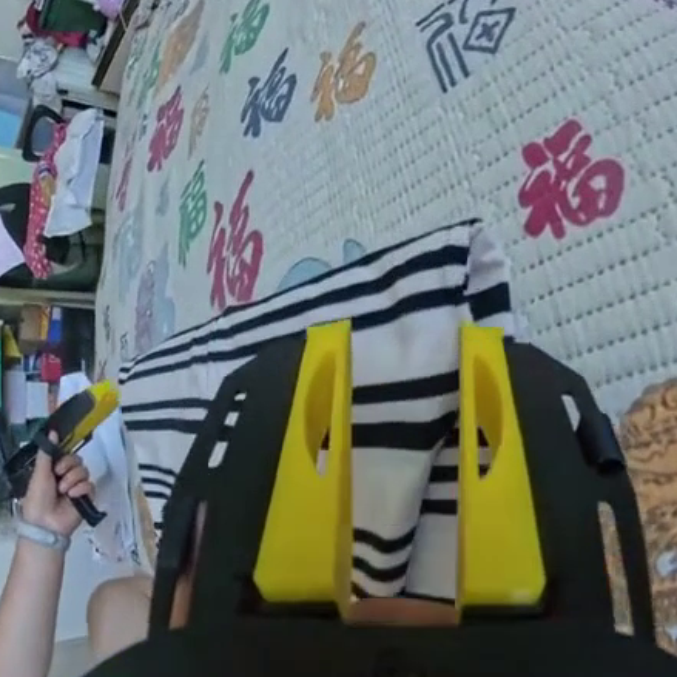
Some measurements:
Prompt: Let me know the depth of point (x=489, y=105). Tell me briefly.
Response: Looks like 0.182 m.

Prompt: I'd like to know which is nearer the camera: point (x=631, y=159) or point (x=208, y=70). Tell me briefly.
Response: Point (x=631, y=159) is closer.

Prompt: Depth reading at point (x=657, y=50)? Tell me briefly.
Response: Approximately 0.118 m.

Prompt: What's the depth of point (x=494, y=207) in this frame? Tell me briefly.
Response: Estimated at 0.181 m.

